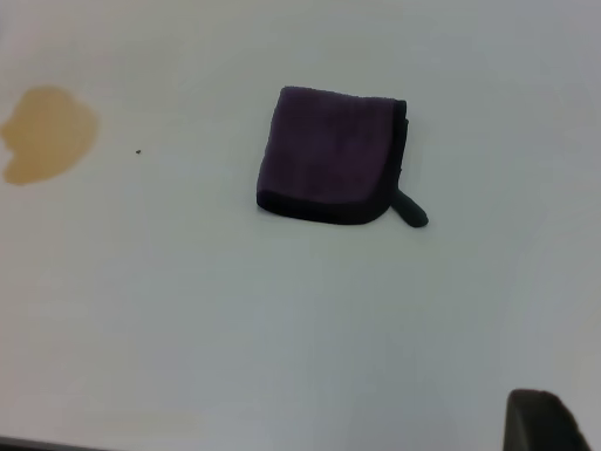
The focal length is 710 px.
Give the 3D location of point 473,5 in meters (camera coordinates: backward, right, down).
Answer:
(-0.717, 0.173, -0.220)

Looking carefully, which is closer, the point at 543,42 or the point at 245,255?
the point at 245,255

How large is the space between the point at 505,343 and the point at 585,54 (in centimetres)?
32.9

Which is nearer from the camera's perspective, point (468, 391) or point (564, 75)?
point (468, 391)

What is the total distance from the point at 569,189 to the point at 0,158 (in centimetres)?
46.4

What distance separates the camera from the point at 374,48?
0.675m

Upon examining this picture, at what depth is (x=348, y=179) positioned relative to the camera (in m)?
0.570

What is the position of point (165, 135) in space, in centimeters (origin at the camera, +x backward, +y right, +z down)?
(-60.3, -11.2, -7.5)

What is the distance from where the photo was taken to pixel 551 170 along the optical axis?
1.984 ft

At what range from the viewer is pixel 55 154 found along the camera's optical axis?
0.586m

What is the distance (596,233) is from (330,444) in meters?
0.279

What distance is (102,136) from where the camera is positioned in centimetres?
59.9

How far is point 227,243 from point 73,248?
11.4 centimetres

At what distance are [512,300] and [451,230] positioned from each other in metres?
0.074

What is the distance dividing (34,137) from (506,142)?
396 millimetres

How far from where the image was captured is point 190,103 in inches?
24.55

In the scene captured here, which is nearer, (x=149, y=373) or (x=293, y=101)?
(x=149, y=373)

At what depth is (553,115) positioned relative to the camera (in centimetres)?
64.0

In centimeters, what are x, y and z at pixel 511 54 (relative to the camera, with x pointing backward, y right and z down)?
(-68.0, 20.0, -16.3)

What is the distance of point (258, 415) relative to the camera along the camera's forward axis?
474mm

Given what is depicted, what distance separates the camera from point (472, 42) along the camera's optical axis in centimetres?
68.6
